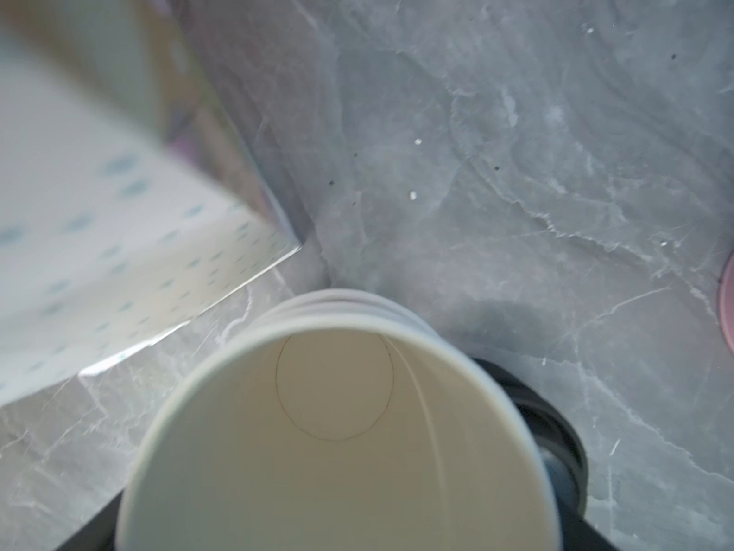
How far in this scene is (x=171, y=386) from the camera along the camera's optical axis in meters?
0.189

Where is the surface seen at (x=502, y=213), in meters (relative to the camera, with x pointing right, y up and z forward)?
(0.088, 0.039, 0.214)

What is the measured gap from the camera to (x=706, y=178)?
232 millimetres

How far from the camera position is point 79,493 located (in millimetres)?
182

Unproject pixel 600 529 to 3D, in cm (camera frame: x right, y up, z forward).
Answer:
(15.3, -15.6, 22.5)

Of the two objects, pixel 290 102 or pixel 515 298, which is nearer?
pixel 290 102

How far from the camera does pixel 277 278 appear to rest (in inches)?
7.71

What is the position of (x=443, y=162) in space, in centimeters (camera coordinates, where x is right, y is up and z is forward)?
(4.9, 7.0, 20.9)

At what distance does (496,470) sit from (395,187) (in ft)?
0.519

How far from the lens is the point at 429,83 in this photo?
20.7 centimetres

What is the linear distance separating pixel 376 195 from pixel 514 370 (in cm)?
14.1

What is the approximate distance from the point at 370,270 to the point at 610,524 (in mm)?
223

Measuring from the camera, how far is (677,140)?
0.229 meters

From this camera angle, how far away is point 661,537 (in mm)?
230

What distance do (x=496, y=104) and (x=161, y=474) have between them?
24.6cm

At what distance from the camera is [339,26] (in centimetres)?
19.9

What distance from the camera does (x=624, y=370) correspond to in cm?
22.6

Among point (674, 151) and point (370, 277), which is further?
point (674, 151)

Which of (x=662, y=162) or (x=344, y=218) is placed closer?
(x=344, y=218)

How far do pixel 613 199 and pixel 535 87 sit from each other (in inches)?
3.42

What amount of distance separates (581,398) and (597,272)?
0.079 meters
